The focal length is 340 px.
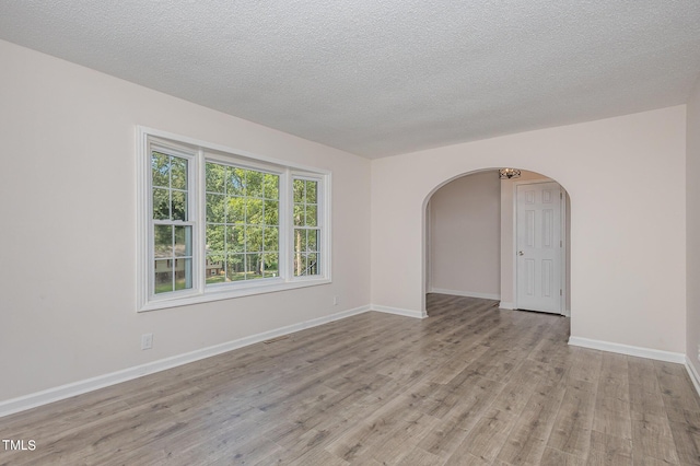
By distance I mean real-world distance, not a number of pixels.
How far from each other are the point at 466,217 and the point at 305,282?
4147mm

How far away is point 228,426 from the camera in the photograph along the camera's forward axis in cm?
231

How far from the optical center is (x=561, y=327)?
4.77m

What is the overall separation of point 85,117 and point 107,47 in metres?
0.67

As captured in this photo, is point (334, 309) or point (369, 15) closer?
point (369, 15)

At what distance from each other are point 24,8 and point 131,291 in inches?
84.7

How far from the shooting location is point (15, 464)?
6.24 feet

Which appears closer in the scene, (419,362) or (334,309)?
(419,362)

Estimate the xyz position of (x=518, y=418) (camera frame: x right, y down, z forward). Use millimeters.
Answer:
(1215, 1333, 2416)

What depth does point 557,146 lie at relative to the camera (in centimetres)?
420

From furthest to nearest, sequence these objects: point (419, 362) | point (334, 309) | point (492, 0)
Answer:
point (334, 309) > point (419, 362) > point (492, 0)

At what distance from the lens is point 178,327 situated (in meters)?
3.38

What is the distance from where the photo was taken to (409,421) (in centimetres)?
237

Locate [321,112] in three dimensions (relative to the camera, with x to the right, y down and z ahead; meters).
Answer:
(-0.32, -1.34, 3.73)

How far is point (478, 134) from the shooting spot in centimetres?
450

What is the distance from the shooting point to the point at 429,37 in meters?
2.31

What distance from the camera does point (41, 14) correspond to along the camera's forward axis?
211cm

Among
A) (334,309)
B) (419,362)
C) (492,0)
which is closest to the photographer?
(492,0)

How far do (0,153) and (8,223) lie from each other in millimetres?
503

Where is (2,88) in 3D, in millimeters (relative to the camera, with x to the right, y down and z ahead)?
(-2502, -1044, 2420)

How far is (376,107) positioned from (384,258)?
2.92 m

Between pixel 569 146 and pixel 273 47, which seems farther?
pixel 569 146

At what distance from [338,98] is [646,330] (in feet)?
13.5
